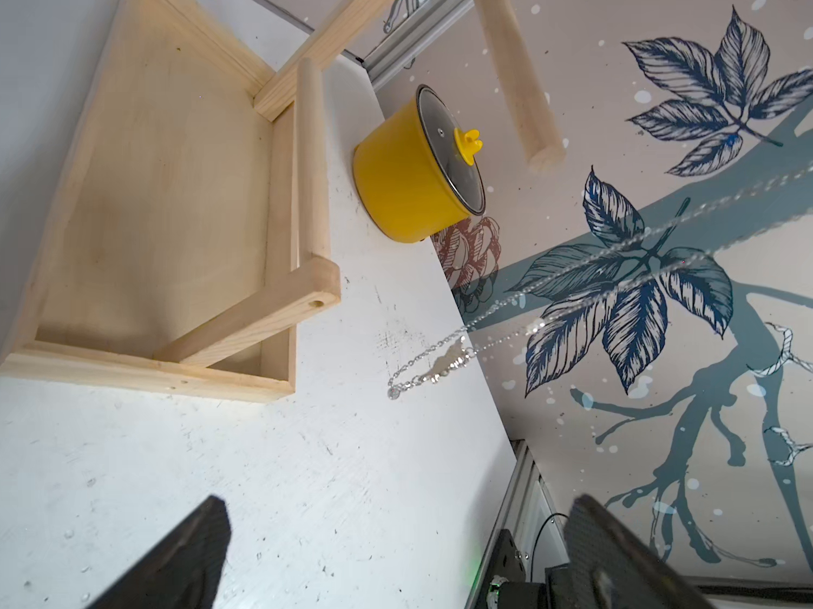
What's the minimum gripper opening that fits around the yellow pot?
7 inches
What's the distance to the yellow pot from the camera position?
17 inches
